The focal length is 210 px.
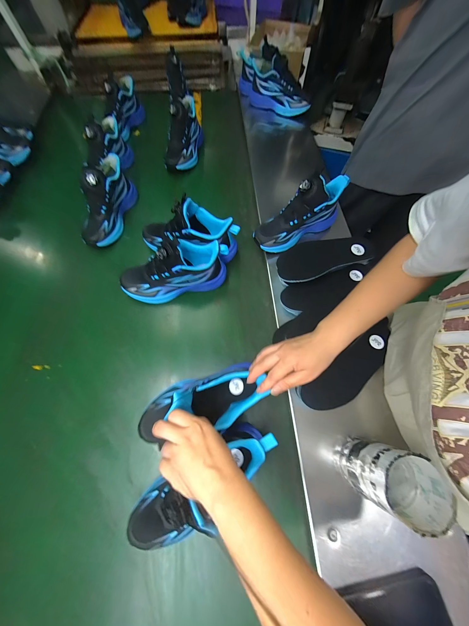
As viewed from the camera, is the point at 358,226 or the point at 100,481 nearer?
the point at 100,481

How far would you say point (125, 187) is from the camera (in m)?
0.63

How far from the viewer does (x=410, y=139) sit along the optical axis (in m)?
0.56

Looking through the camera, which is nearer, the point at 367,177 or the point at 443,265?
the point at 443,265

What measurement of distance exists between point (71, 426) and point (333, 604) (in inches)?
18.44

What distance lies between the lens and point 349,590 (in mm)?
311

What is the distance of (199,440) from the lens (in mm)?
251

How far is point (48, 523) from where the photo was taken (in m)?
0.36

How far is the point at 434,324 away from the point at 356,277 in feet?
0.94

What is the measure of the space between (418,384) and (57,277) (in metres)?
0.72

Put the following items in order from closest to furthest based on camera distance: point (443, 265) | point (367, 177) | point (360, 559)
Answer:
1. point (443, 265)
2. point (360, 559)
3. point (367, 177)

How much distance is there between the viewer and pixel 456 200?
0.21m

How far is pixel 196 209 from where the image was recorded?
501mm

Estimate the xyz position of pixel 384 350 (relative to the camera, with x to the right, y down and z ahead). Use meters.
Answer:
(0.287, 0.072, 0.408)

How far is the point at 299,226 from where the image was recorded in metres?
0.51

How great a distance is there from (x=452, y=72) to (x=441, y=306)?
639 millimetres

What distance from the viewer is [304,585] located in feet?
0.55

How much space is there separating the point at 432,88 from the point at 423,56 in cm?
7.1

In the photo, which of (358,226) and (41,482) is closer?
(41,482)

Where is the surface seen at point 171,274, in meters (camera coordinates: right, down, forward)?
(-0.136, -0.083, 0.459)

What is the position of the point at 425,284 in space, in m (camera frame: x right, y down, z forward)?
(0.242, -0.037, 0.270)

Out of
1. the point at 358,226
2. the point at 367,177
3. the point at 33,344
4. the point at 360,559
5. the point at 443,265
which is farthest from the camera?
the point at 358,226

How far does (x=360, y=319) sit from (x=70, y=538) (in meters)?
0.57
